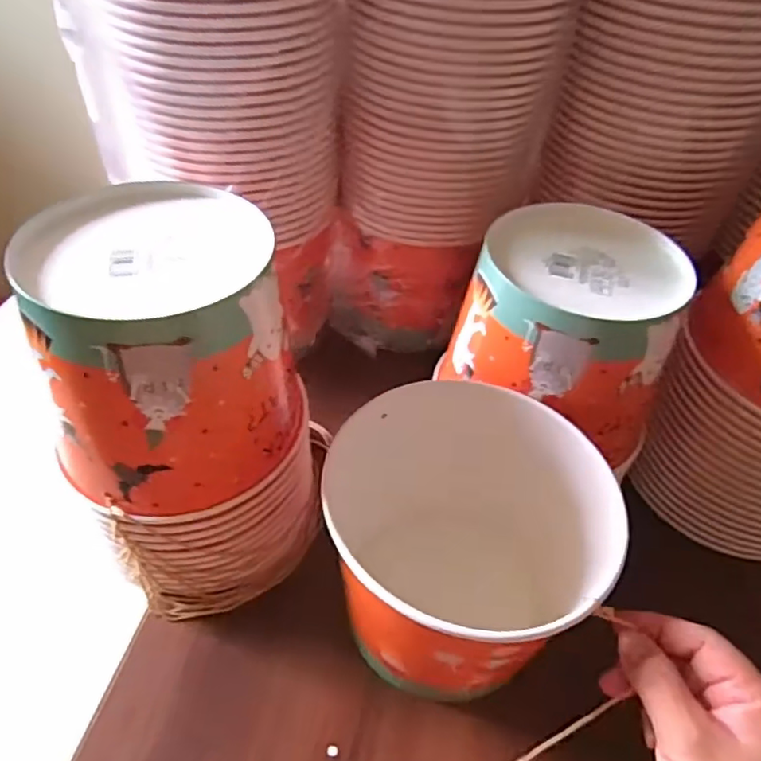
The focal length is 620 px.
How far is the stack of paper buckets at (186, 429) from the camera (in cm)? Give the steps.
Endpoints: (117, 184), (236, 607)
True span ≈ 28.2 cm
Span in the image = √((236 - 117)² + (607 - 184)²) = 439 px
Depth = focal length × true span / span in the image = 620 × 28.2 / 439 = 39.8 cm
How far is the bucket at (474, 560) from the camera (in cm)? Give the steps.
Endpoints: (459, 380), (459, 701)
True span ≈ 20.6 cm
Span in the image = 701 - 380 = 321 px
Depth = focal length × true span / span in the image = 620 × 20.6 / 321 = 39.8 cm
